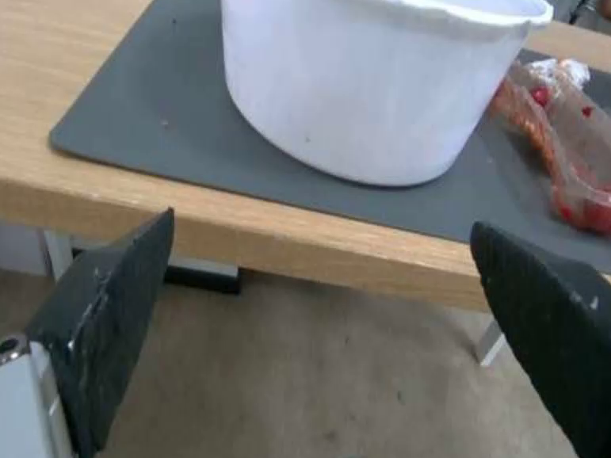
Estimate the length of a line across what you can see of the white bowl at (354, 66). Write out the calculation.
Actual span ~ 17.7 cm
Edge pixels: (225, 66), (508, 66)
Span in pixels = 508 - 225 = 283 px
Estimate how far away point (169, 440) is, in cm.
86.2
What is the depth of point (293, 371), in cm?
103.5
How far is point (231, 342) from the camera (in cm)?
105.8
